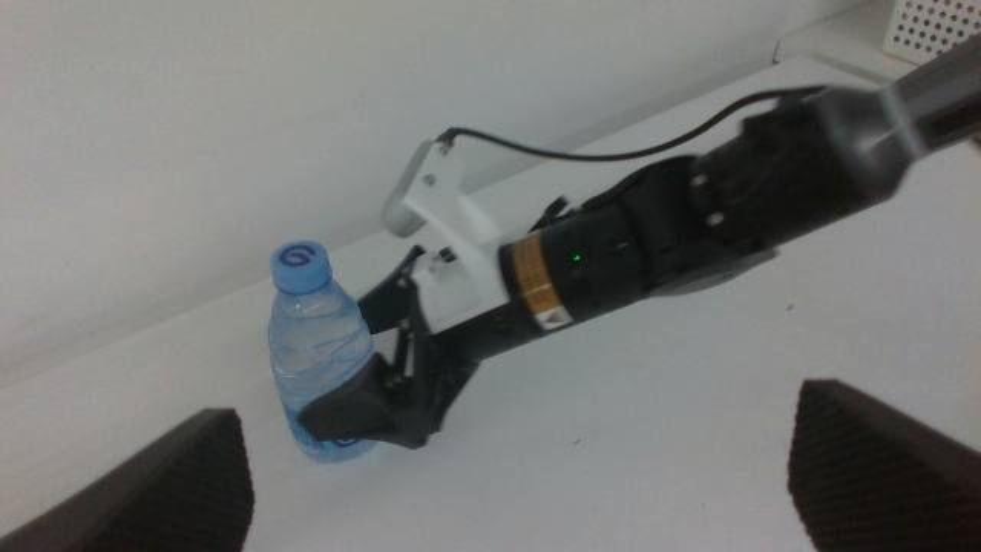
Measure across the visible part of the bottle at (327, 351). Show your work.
Actual size ≈ 6.4 cm
Endpoints: (270, 351), (374, 351)
Apparent size = 374 − 270 = 104 px
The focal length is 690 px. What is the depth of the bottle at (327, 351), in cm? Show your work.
Depth = focal length × actual size ÷ apparent size = 690 × 6.4 ÷ 104 = 42.5 cm
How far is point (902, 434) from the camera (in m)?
0.093
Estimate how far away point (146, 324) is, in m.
0.645
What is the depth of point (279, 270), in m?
0.393
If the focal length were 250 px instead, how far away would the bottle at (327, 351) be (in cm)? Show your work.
Depth = focal length × actual size ÷ apparent size = 250 × 6.4 ÷ 104 = 15.4 cm
